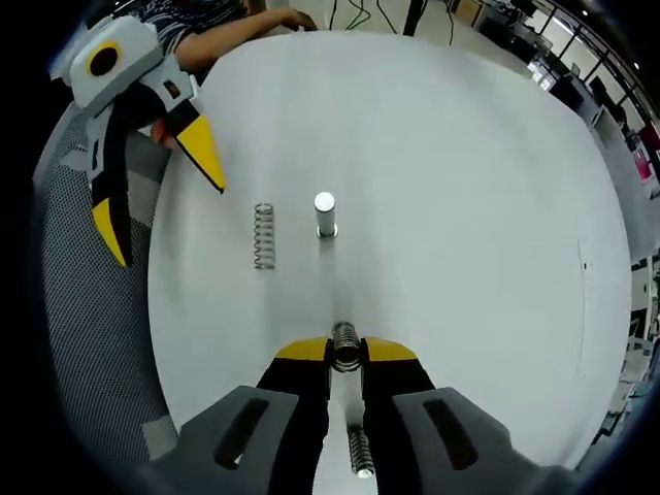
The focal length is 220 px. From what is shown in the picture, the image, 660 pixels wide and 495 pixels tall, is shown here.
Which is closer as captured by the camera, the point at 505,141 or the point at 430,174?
the point at 430,174

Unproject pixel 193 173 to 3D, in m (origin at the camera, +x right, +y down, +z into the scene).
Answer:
(-0.152, -0.075, 0.185)

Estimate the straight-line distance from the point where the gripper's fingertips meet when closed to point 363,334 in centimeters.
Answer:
3.0

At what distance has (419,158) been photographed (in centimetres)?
19.0

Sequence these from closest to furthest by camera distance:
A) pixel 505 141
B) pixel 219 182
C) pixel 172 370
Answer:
pixel 219 182, pixel 172 370, pixel 505 141

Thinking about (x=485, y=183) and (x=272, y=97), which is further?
(x=272, y=97)

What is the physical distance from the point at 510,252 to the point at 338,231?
0.573 feet

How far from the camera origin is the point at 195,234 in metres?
0.169

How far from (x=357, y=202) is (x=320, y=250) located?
4.9 centimetres

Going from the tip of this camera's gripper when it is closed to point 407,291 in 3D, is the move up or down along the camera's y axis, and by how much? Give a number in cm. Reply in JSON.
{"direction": "up", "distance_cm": 2.6}

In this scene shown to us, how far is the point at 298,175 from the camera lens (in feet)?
0.597

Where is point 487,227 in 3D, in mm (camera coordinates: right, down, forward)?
(144, -17, 174)

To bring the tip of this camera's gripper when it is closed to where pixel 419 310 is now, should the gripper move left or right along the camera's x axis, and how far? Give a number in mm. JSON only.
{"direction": "right", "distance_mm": 59}

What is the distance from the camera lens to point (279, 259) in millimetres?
164

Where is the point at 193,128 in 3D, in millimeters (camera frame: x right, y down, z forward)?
(-85, -69, 95)

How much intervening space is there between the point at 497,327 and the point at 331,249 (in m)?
0.170

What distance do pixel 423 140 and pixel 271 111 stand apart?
167 millimetres

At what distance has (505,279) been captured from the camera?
162 mm

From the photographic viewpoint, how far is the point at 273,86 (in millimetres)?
216

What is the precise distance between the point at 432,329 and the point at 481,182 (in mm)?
156

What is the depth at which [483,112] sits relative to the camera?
21.8cm

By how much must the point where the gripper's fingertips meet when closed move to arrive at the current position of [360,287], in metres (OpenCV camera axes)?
(0.013, -0.030, 0.034)

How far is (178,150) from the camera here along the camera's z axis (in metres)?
0.196

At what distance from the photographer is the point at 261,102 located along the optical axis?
0.208 m

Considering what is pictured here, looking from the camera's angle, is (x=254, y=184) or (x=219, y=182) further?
(x=254, y=184)

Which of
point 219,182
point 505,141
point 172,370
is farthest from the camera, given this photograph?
point 505,141

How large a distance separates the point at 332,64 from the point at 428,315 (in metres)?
0.326
